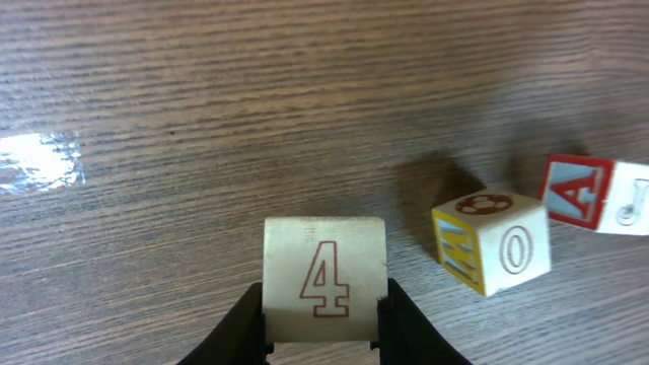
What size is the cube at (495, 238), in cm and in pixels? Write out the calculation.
Real size ≈ 4.4 cm
Edges: (439, 258), (546, 221)
Size in the image = √((546 - 439)² + (258 - 221)²) = 113 px
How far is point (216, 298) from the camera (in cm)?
12.7
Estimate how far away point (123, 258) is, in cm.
11.6
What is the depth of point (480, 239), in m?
0.115
